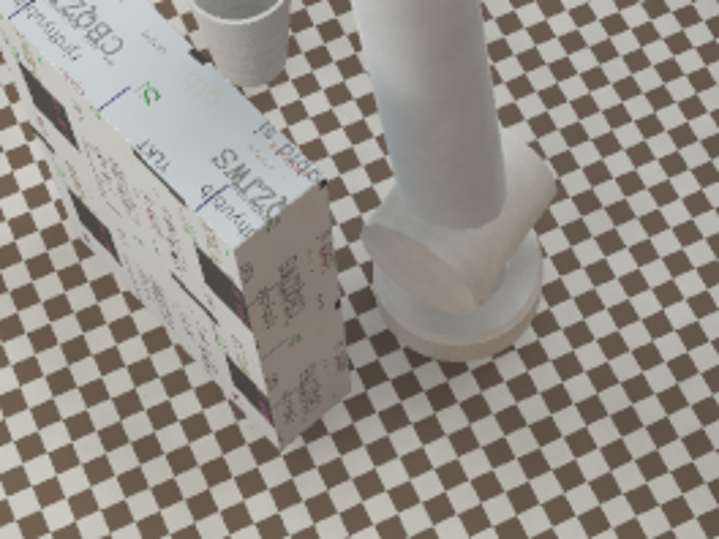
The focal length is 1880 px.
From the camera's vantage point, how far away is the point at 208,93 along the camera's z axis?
935mm

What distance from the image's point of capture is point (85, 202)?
112.8 cm

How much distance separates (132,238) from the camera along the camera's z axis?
108.5cm

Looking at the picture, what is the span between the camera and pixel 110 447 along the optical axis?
1.169 meters

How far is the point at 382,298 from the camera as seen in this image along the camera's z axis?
3.832 feet

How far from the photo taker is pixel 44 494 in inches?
45.61

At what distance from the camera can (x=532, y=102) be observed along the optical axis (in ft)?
4.131

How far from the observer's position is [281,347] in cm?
103.6

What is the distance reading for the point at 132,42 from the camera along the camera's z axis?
3.114ft
